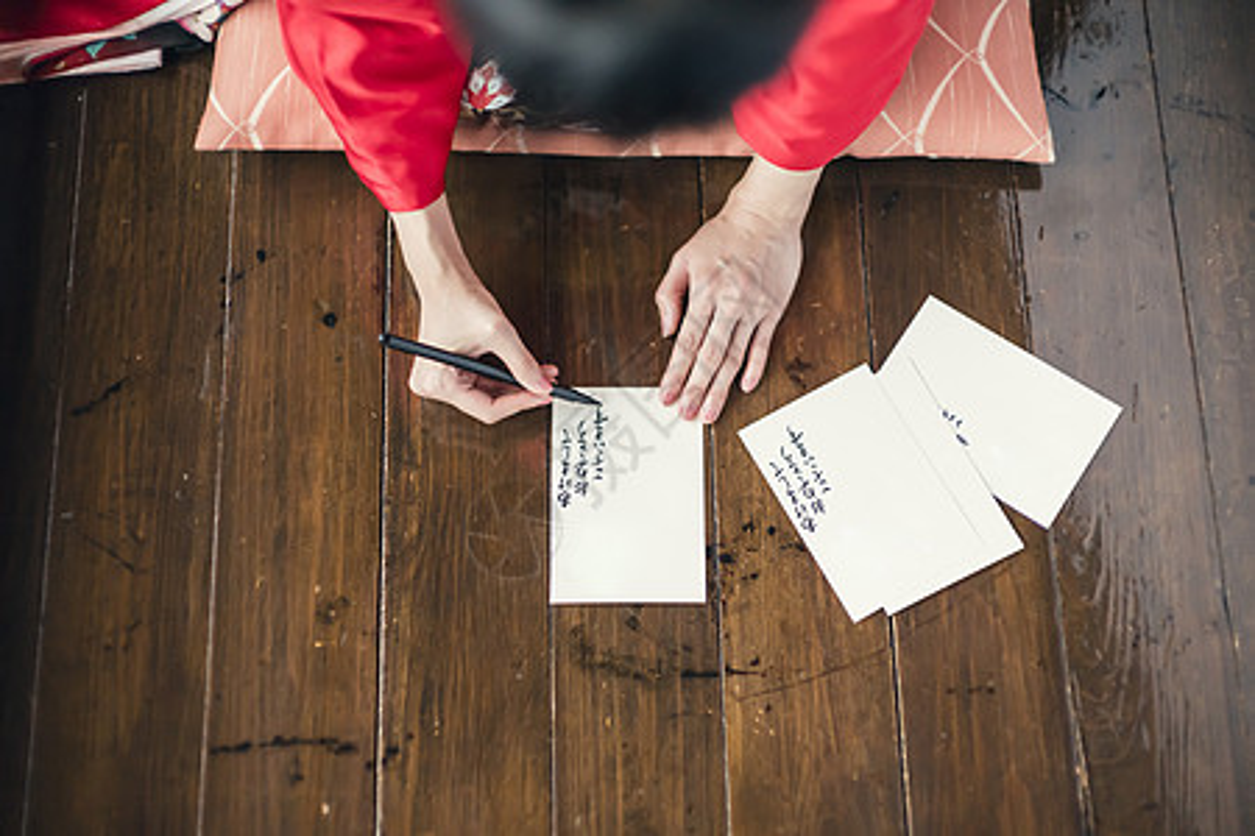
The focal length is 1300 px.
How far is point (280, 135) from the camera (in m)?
0.872
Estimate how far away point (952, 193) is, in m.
0.890
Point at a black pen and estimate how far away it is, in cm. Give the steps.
Pixel: (475, 366)
Edges: (380, 338), (598, 405)
Span in pixels = sqrt((598 - 380)**2 + (405 - 338)**2) = 228 px
Physical span ~ 14.0 cm
Depth = focal length * physical span / span in pixels = 1300 * 14.0 / 228 = 79.8 cm
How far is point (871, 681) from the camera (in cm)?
82.4
